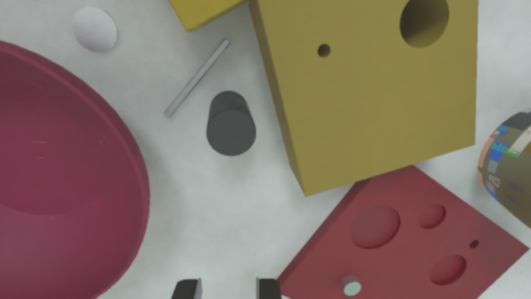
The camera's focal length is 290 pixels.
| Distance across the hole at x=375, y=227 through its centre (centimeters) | 4.2 centimetres |
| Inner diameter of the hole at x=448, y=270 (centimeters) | 3.5 centimetres |
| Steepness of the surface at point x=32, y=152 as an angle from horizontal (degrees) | 0° |
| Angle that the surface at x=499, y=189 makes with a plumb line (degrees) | 9° |
